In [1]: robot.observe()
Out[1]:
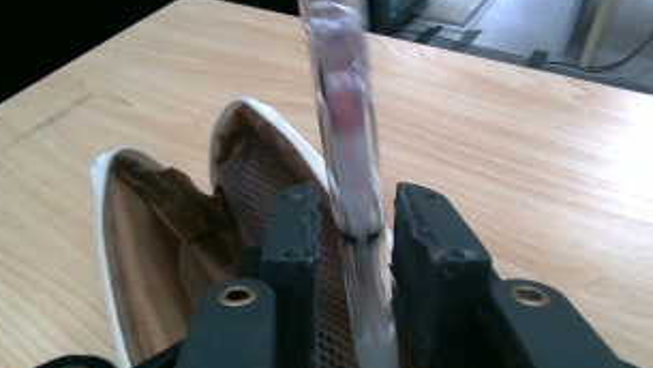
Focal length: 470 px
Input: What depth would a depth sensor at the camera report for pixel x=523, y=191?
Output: 0.30 m
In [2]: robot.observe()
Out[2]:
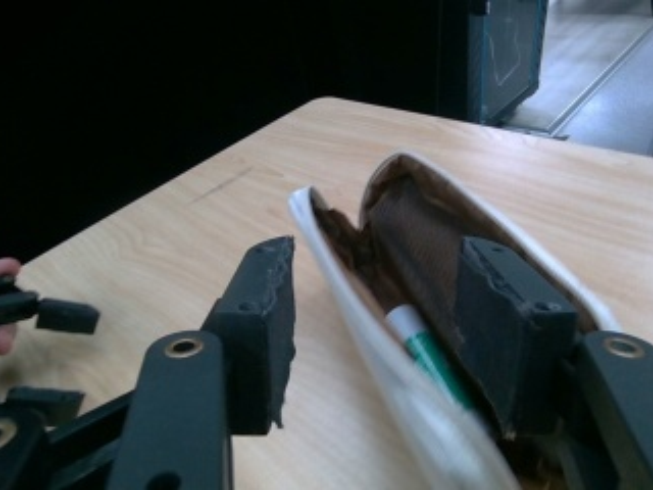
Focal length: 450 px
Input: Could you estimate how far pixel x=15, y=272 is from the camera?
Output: 0.36 m
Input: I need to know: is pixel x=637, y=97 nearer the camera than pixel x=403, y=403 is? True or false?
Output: false
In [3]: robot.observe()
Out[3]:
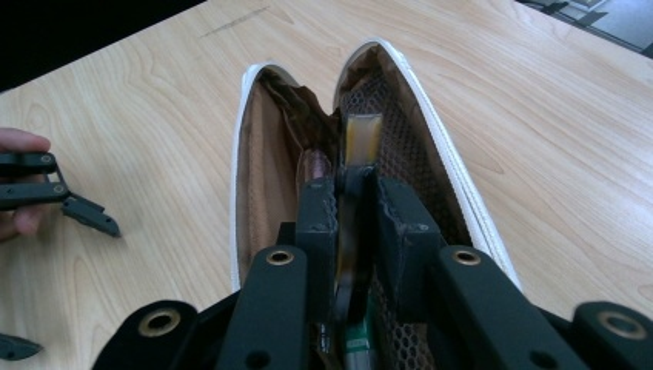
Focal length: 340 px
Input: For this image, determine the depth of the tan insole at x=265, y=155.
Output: 0.16 m
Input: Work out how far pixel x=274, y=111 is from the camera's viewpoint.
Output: 0.19 m
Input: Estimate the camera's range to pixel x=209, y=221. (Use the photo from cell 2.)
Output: 0.46 m
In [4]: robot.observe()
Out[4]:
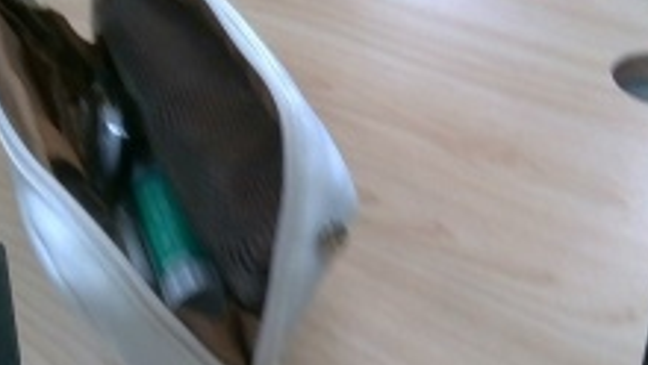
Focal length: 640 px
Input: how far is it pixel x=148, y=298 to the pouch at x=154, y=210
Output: 0.08 m
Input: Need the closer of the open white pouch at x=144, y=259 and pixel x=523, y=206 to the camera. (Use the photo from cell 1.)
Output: the open white pouch at x=144, y=259
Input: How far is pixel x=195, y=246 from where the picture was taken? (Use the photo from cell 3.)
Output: 0.24 m
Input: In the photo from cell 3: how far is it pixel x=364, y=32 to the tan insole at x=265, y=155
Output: 0.25 m
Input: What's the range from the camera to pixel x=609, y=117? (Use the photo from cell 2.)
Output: 1.76 m
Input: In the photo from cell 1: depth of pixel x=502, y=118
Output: 0.35 m
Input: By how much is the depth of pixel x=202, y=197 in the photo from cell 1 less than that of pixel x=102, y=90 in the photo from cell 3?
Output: 0.09 m
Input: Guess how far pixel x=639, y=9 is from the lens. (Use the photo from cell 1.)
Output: 1.62 m
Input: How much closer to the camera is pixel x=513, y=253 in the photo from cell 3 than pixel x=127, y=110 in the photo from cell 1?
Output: 0.20 m
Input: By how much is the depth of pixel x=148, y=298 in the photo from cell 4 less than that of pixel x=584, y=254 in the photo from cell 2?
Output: 0.15 m
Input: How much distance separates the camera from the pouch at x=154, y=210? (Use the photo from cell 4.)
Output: 0.25 m
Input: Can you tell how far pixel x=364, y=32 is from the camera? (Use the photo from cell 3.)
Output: 0.35 m
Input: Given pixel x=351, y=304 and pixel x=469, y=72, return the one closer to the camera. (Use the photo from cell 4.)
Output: pixel x=351, y=304
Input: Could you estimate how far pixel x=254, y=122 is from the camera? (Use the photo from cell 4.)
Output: 0.22 m
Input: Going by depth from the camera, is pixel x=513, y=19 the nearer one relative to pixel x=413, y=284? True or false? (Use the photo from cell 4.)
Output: false
